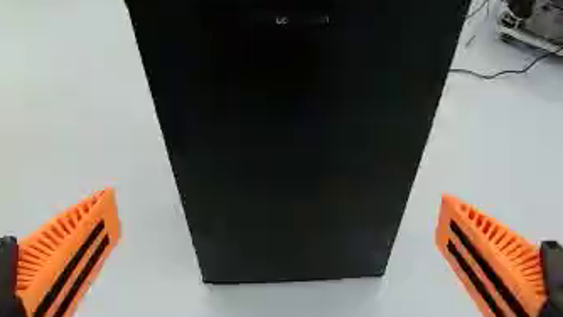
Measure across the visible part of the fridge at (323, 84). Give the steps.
True size ≈ 45.9 cm
Edges: (151, 94), (446, 78)
Size in pixels = √((446 − 151)² + (94 − 78)²) = 295 px
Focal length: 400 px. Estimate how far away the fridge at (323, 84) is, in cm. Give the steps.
Distance from the camera = focal length × true size / size in pixels = 400 × 45.9 / 295 = 62.2 cm
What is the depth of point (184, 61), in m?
0.59
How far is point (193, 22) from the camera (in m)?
0.55
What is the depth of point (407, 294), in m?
0.98
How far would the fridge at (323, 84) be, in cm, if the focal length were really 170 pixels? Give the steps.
Distance from the camera = focal length × true size / size in pixels = 170 × 45.9 / 295 = 26.5 cm
